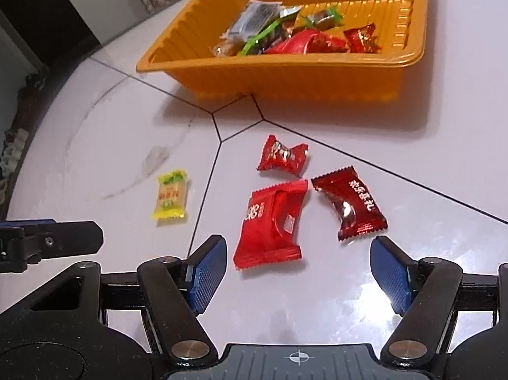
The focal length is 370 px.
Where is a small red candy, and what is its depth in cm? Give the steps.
Pixel: (281, 154)
Edge pixels: (261, 152), (307, 164)
Size in pixels = √((307 - 261)² + (164 - 152)²) = 48 px
Physical size ≈ 3.8 cm
Distance = focal length · physical size / size in pixels = 370 · 3.8 / 48 = 29.3 cm
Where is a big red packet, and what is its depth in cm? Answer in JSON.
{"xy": [272, 225], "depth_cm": 23.9}
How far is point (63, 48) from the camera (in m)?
2.548
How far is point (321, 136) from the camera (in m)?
0.307
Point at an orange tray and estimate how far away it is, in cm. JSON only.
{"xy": [294, 88], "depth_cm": 32.7}
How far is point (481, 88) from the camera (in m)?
0.286
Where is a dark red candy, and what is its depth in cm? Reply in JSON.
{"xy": [349, 202], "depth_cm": 24.7}
